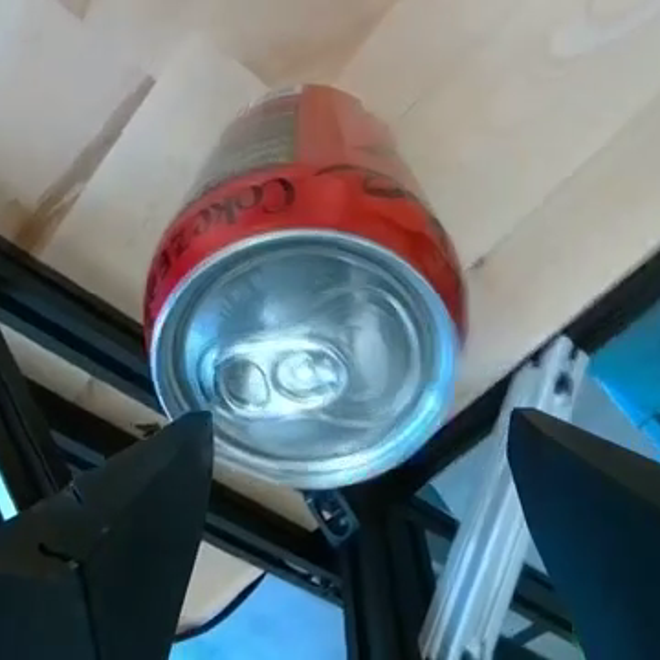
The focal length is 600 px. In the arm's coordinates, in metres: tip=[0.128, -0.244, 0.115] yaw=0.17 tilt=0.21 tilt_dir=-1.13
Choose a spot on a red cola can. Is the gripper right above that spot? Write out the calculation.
Red cola can: at (305, 299)
Spot straight below the gripper: (366, 435)
Offset right in the image ≈ -0.011 m
Offset up in the image ≈ 0.025 m
Image right, in the arm's axes = (cos(yaw), sin(yaw)) = (cos(0.17), sin(0.17)) = (0.986, 0.169)
Image up, in the arm's axes = (-sin(yaw), cos(yaw)) = (-0.169, 0.986)
Move = offset right × image right + offset up × image up = -0.011 × (0.986, 0.169) + 0.025 × (-0.169, 0.986) = (-0.015, 0.023) m
Target = tip + move = (0.128, -0.244) + (-0.015, 0.023) = (0.113, -0.221) m
Distance to move = √((-0.015)² + 0.023²) = 0.027 m
Lined up (within 0.02 m)? 0.027 ≥ 0.02, so no
